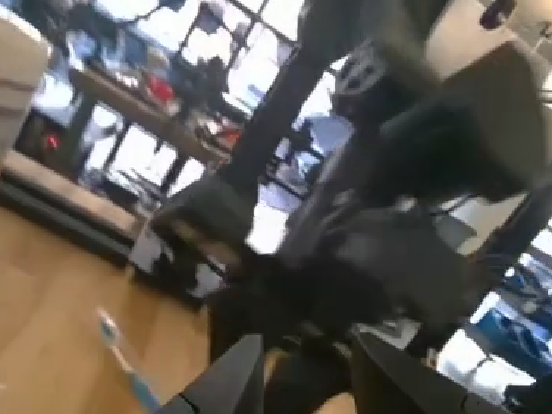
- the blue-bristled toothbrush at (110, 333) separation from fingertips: 38 cm.
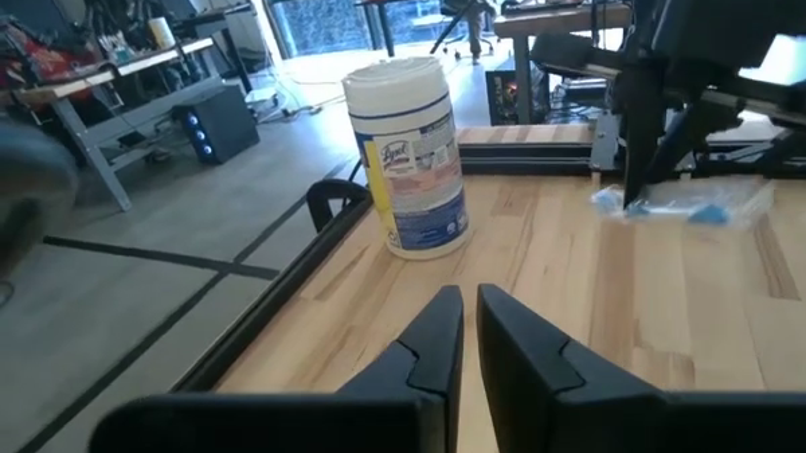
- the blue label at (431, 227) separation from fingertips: 38 cm.
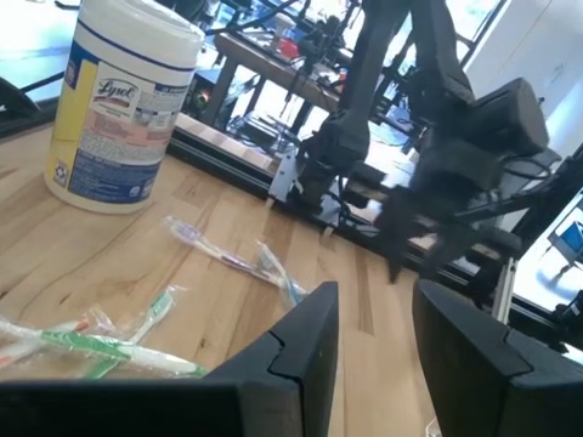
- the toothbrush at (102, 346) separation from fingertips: 28 cm.
